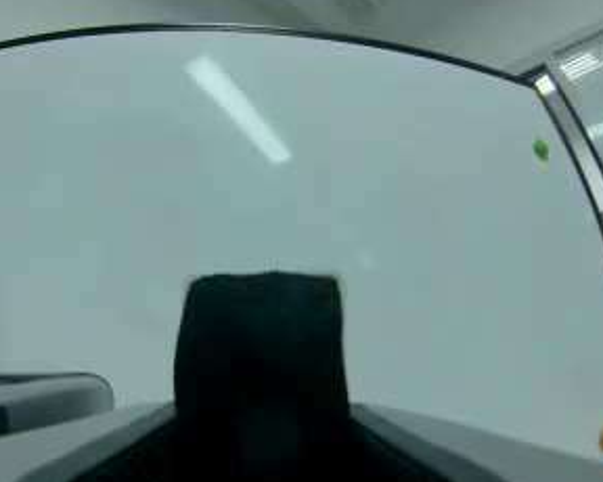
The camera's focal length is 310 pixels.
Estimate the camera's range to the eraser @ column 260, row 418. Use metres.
Approximately 0.083 m
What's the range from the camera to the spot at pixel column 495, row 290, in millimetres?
Approximately 306 mm
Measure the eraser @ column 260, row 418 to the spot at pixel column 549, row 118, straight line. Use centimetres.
Approximately 64.1 cm
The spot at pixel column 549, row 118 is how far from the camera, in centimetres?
Approximately 46.3 cm
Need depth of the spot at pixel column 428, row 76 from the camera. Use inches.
Approximately 16.4 in
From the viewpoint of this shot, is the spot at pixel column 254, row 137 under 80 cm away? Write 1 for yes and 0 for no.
1
